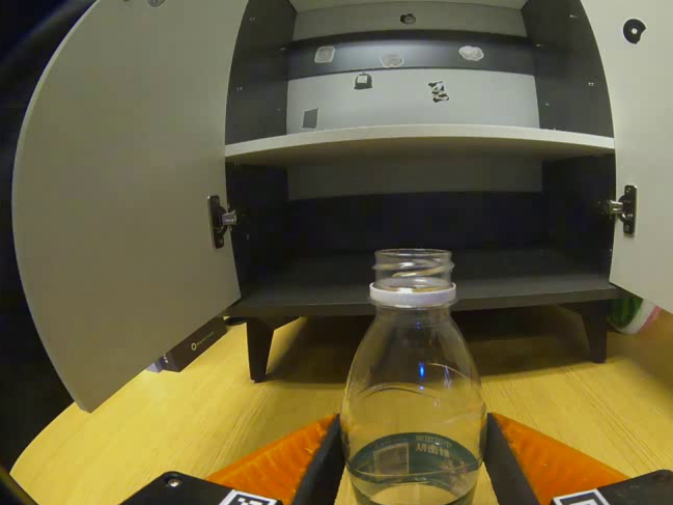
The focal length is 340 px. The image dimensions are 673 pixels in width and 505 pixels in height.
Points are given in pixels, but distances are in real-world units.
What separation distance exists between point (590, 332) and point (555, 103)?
43.8cm

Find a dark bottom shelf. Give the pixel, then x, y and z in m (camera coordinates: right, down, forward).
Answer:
(506, 282), at (0.196, 0.038, 0.346)

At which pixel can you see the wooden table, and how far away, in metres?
[167,419], 0.330 metres

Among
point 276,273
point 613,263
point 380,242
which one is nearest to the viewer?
point 613,263

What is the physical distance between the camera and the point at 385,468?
0.097 m

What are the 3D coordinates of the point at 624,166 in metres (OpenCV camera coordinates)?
(0.305, -0.120, 0.250)

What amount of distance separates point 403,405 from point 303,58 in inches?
27.28

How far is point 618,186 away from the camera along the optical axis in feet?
0.878

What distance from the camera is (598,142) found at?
26.8cm

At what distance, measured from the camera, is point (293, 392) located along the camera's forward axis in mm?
385

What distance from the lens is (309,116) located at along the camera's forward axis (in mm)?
589

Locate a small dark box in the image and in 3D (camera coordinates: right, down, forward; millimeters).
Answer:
[193, 346], at (-247, 168, 499)

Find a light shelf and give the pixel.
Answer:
(416, 143)

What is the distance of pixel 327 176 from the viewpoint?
22.46 inches

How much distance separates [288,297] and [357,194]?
0.272 m

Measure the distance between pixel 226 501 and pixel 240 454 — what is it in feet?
0.879

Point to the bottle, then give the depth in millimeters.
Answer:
(413, 409), 99 millimeters

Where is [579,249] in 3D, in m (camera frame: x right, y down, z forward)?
(0.340, -0.012, 0.378)

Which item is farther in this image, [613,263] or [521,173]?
[521,173]

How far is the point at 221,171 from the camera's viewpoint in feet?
1.136

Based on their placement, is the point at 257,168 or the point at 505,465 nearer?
the point at 505,465

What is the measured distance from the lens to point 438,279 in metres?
0.110
